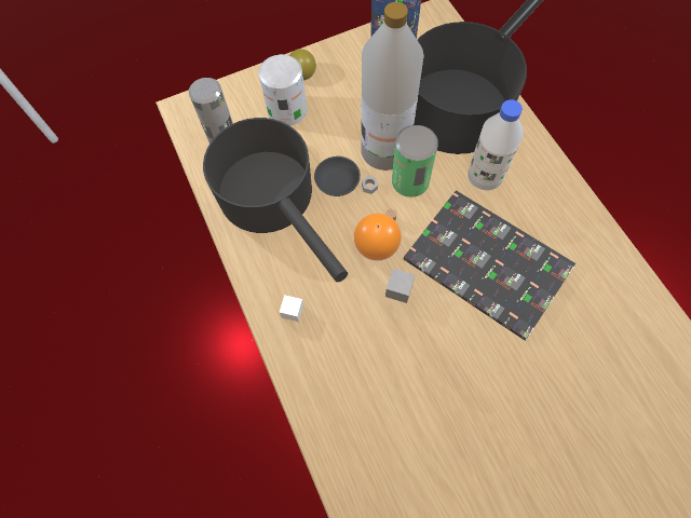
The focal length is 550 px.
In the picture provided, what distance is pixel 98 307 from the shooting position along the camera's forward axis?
170.1cm

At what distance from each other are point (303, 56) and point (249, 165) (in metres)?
0.229

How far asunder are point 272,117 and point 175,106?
19.6 cm

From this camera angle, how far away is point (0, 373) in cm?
162.4

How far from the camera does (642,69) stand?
2.022 m

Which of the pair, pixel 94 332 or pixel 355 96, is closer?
pixel 355 96

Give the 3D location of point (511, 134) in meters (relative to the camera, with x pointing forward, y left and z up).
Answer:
(0.831, -0.249, 0.188)

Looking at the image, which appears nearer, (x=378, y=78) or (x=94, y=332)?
(x=378, y=78)

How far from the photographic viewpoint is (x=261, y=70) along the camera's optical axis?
0.937m

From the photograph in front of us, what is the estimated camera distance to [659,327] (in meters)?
0.858

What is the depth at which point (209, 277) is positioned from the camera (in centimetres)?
173.1

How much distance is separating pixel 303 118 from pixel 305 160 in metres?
0.130

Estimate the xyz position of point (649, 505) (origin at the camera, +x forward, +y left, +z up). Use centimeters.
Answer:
(75.9, -41.7, -33.9)

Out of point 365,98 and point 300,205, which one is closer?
point 365,98

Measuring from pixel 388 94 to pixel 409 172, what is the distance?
13.7 centimetres

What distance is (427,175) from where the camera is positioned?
90.3 centimetres

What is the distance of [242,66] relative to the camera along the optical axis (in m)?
2.069
